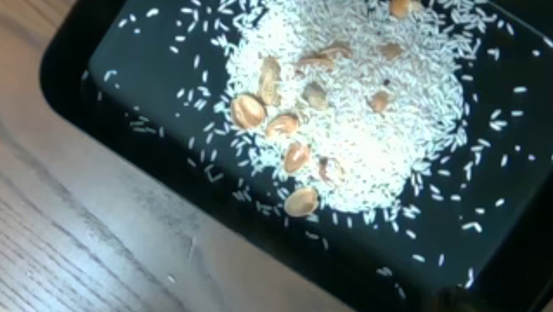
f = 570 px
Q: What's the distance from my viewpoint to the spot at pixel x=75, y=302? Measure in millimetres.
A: 324 millimetres or so.
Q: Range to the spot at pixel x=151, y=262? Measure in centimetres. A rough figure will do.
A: It's roughly 32 centimetres from the lens.
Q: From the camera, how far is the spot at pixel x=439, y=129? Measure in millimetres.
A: It's roughly 322 millimetres from the lens.
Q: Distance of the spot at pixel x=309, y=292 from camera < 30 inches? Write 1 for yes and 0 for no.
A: 1
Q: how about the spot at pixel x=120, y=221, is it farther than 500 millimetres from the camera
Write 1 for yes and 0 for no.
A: 0
